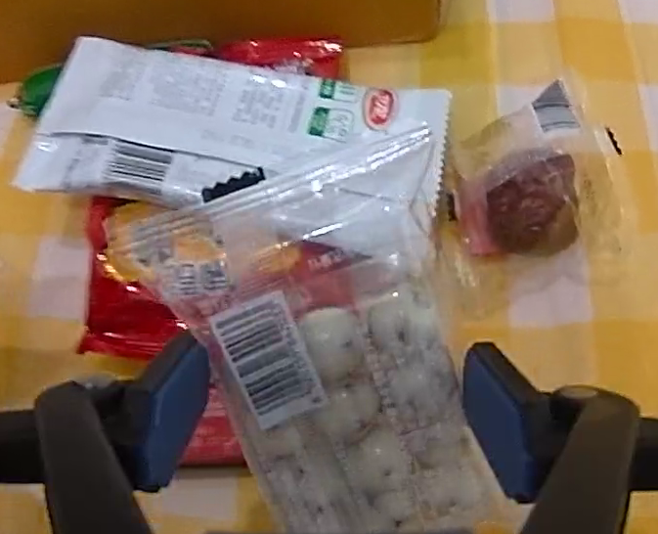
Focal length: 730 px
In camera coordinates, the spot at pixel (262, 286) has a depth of fourteen centimetres.
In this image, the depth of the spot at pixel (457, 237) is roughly twenty-four centimetres.
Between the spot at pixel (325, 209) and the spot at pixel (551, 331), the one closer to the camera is the spot at pixel (325, 209).
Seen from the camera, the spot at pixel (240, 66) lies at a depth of twenty-four centimetres.
